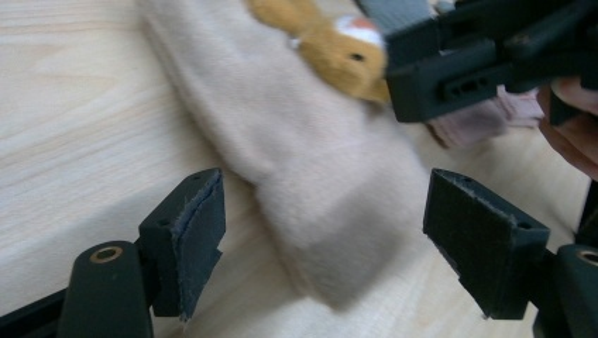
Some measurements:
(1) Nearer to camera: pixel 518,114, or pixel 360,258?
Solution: Pixel 360,258
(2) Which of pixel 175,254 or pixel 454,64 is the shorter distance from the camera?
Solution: Pixel 175,254
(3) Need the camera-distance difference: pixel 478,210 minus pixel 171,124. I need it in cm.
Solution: -5.5cm
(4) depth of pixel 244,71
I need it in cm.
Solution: 12.7cm
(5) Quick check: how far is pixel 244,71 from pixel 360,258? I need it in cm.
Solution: 9.0cm
